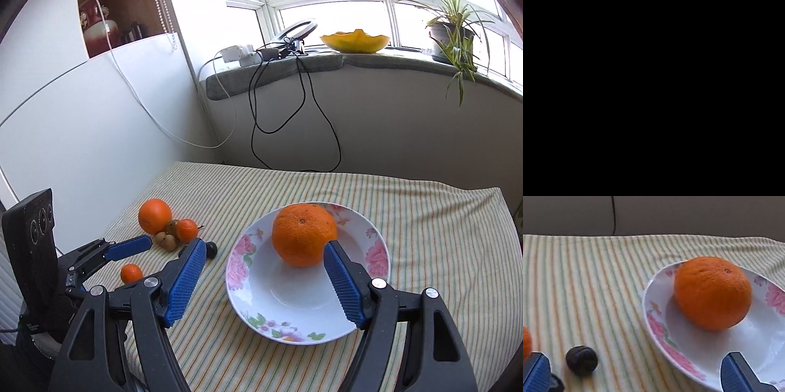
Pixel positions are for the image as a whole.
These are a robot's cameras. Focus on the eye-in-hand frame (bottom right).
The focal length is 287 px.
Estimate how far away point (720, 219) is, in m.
0.644
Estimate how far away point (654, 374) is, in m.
0.220
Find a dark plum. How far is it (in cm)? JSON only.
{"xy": [582, 359], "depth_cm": 20.4}
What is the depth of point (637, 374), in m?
0.218
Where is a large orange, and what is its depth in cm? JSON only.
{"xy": [712, 292], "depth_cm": 23.1}
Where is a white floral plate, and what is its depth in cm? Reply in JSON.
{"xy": [781, 344], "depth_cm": 25.2}
